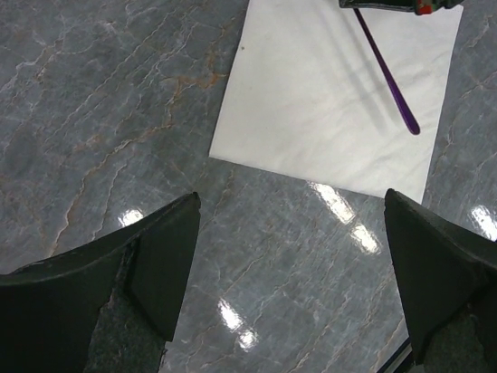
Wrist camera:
1. The napkin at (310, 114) is to the right of the end effector, true? Answer yes or no.
yes
2. Ignoring left-right and up-down, how far ahead of the fingers along the gripper's axis is the napkin in inches? No need to be exact. Spell it out.
six inches
